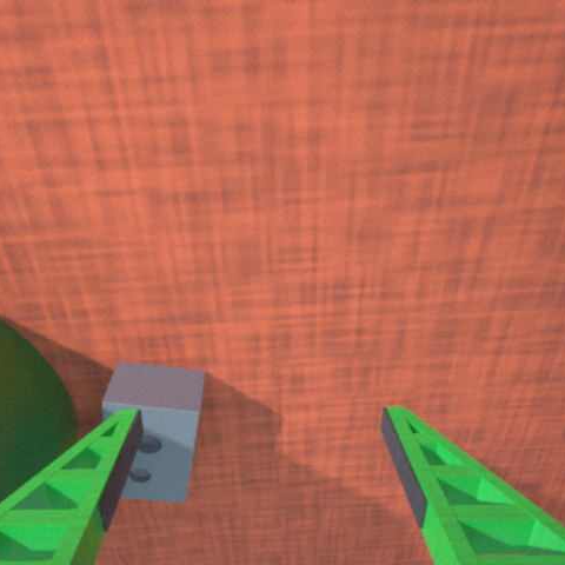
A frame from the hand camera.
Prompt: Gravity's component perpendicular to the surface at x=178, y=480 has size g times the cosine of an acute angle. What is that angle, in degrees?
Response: 0°

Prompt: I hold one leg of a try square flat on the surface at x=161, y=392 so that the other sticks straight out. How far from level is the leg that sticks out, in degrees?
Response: 0°

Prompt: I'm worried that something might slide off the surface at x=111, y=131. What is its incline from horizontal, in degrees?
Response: 0°

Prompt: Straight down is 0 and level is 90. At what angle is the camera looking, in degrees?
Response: 29°

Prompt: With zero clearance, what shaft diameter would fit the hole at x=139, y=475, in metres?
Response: 0.01 m

